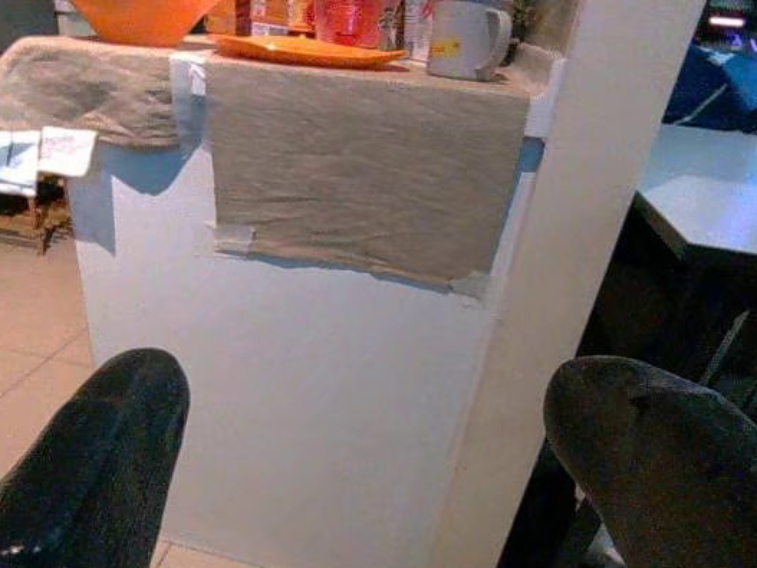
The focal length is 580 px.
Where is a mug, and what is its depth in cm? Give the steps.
Position in the image: (470, 32)
Opposite edges: (431, 36), (507, 44)
Size in pixels = √((507 − 431)² + (44 − 36)²) = 76 px
Physical size ≈ 8.3 cm
Distance = focal length × physical size ÷ size in pixels = 580 × 8.3 ÷ 76 = 63.3 cm
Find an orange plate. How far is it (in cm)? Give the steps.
Position in the image: (273, 49)
Opposite edges: (217, 43), (395, 60)
Size in pixels = √((395 − 217)² + (60 − 43)²) = 179 px
Physical size ≈ 19.6 cm
Distance = focal length × physical size ÷ size in pixels = 580 × 19.6 ÷ 179 = 63.5 cm
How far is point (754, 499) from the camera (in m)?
0.06
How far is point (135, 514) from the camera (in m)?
0.08
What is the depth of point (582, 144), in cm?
56.9
